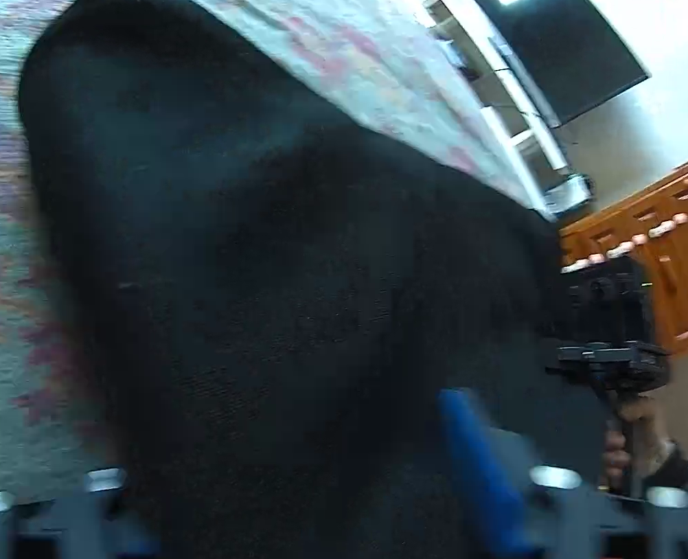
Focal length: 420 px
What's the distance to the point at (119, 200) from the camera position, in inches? 3.5 inches
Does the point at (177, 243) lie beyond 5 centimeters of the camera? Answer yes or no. yes
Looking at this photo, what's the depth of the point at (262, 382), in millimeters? 93 millimeters
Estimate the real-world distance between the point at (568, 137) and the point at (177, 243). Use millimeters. 1976 millimeters
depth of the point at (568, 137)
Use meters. 1.634 meters
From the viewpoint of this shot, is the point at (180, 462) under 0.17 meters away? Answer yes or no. yes
